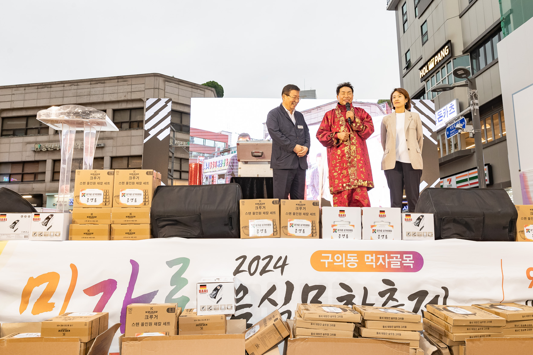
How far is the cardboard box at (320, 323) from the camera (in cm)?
161.6
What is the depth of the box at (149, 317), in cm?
170.3
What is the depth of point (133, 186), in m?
2.191
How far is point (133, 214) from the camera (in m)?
2.166
